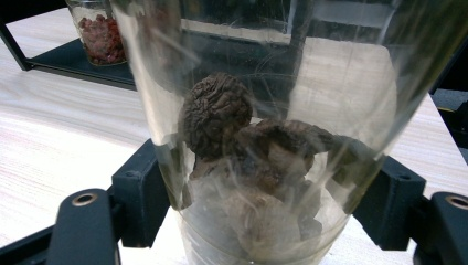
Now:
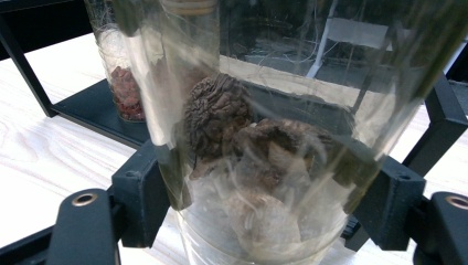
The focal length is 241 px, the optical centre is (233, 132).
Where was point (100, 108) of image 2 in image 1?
[73, 60]
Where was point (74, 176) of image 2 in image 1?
[55, 104]
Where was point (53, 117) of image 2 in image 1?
[29, 71]
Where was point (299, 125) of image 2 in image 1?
moved
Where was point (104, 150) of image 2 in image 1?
[80, 88]
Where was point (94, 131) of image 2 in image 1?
[69, 77]
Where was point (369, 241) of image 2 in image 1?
hidden
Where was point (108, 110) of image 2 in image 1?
[81, 60]
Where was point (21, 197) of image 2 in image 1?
[11, 120]
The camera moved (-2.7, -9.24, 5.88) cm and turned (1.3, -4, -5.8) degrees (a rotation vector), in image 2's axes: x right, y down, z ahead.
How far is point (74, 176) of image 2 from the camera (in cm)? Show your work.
In image 1: (55, 104)
Lens distortion: small
With the camera's turn undone = (55, 104) rotated by (-1.3, 4, 5.8) degrees = (83, 95)
Shift in y = 95 − 176 = -81 px
Pixels from centre = 95 − 132 = -37 px
Depth = (focal length × move down − pixels from centre × move ahead) / shift = (241 × (-9.24) − (-37) × 5.88) / (-81) = (-2226.84 − (-217.56)) / (-81) = -2009.28 / (-81) = 24.8 cm
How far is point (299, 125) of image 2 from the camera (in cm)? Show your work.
In image 1: it moved, so can't triangulate
Estimated depth ≈ 5.0 cm
